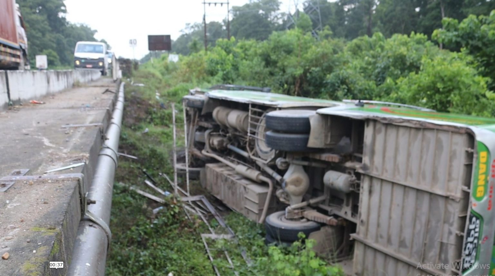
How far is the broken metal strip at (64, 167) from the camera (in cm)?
311.7
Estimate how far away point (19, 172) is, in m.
3.00
